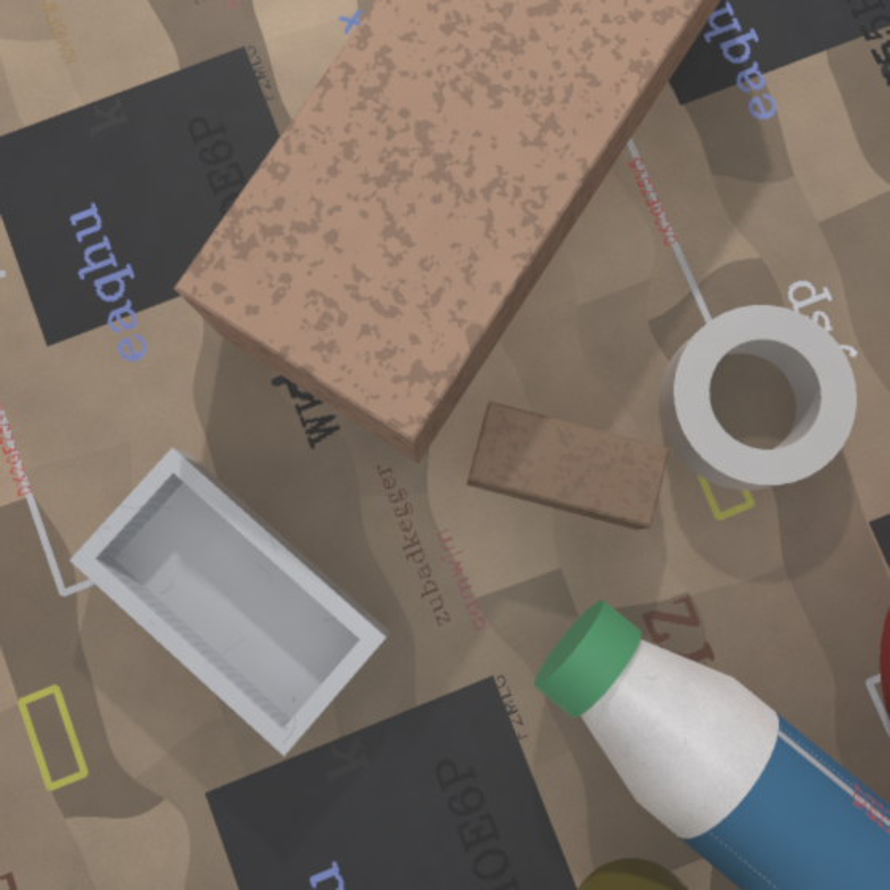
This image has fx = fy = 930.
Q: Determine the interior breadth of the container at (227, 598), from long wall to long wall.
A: 1.2 inches
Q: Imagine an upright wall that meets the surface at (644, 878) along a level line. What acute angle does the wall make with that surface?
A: 0°
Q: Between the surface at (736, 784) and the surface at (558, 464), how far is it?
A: 3.7 inches
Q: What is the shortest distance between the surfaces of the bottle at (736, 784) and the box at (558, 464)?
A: 0.9 inches
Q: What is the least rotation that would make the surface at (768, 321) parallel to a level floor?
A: 0°
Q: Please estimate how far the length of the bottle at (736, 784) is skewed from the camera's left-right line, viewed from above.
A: 39°
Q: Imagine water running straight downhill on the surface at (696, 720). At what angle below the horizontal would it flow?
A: 23°
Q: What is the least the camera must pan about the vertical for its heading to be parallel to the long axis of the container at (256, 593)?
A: 50°
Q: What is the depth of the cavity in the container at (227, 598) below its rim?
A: 0.6 inches
